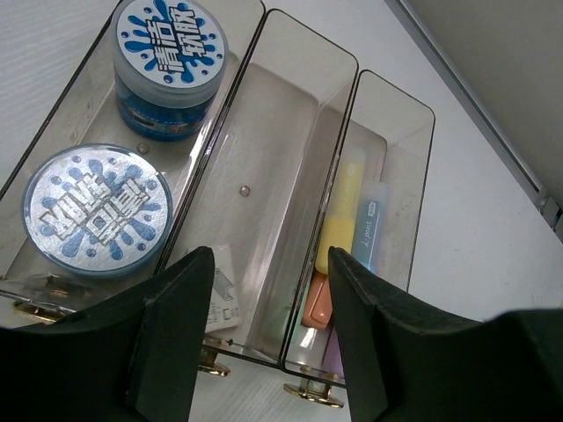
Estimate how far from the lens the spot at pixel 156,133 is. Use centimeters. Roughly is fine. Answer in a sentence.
The depth of the spot at pixel 156,133 is 23 cm.
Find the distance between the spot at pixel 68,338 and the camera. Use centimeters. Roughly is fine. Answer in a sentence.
Along the camera's viewing axis, the spot at pixel 68,338 is 5 cm out.
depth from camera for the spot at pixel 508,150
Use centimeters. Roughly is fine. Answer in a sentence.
The camera's distance to the spot at pixel 508,150 comes out to 44 cm.
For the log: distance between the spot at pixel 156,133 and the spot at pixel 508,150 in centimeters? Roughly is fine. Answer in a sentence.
Measured point to point, the spot at pixel 156,133 and the spot at pixel 508,150 are 43 cm apart.
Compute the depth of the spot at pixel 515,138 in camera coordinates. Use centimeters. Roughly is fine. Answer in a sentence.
The camera's distance to the spot at pixel 515,138 comes out to 45 cm.
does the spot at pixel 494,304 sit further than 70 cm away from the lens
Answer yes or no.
No.
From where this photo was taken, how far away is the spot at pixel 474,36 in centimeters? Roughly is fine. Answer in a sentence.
The spot at pixel 474,36 appears at a camera distance of 41 cm.
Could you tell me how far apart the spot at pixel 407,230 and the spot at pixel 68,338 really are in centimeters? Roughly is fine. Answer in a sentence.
Between the spot at pixel 407,230 and the spot at pixel 68,338, the distance is 24 cm.
